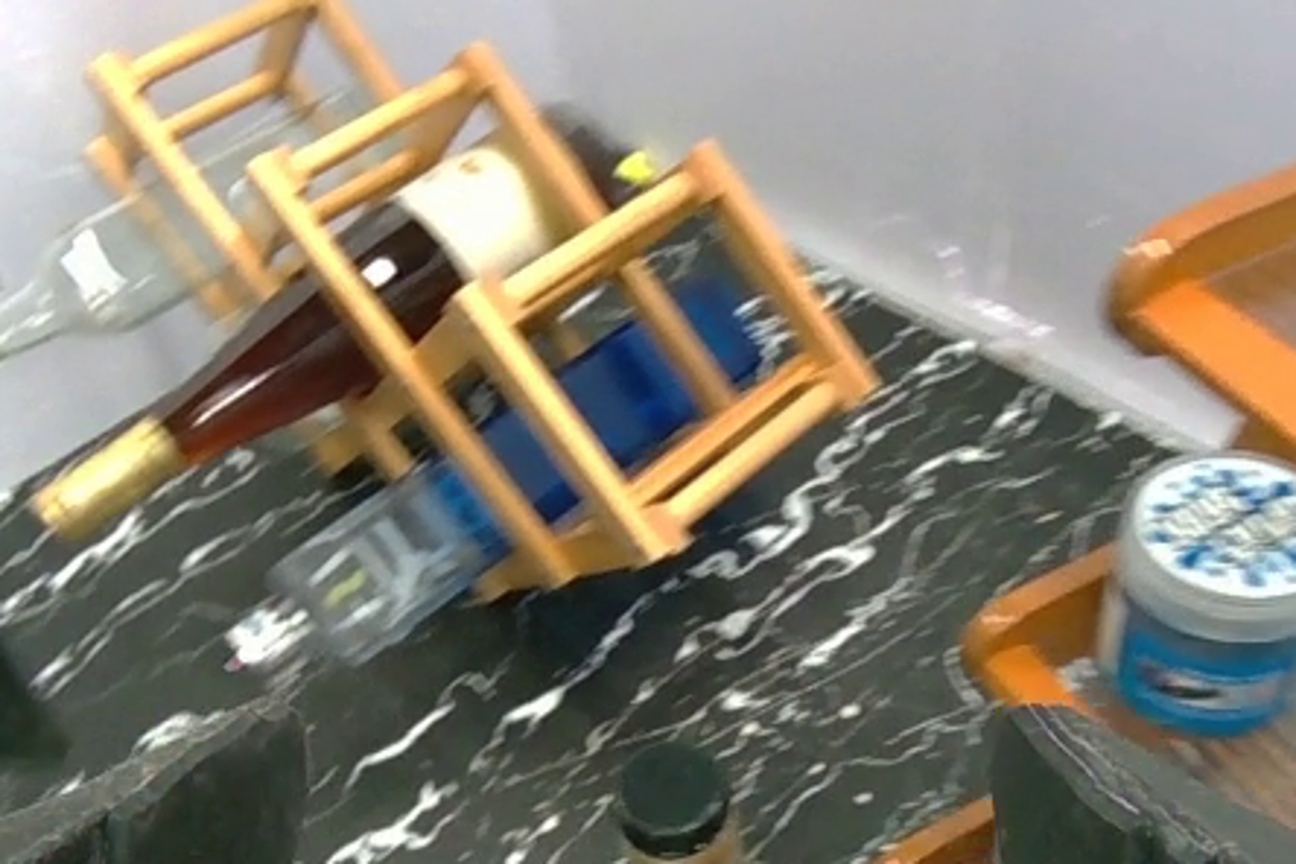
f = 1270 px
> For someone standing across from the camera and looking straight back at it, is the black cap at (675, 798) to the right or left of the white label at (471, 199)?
left
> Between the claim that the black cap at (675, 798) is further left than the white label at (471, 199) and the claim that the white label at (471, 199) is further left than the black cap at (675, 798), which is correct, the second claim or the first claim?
the second claim
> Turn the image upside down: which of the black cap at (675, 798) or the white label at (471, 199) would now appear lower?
the white label
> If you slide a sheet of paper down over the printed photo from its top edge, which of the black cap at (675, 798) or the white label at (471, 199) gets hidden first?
the white label
